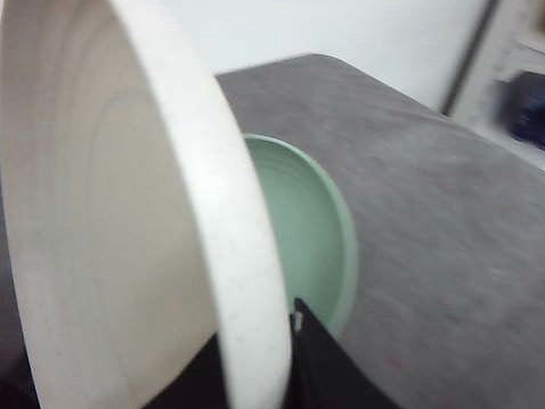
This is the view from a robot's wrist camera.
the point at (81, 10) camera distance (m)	0.155
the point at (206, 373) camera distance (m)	0.092
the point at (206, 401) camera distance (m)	0.083
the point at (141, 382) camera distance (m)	0.191
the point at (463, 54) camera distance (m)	1.310
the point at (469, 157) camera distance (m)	0.790
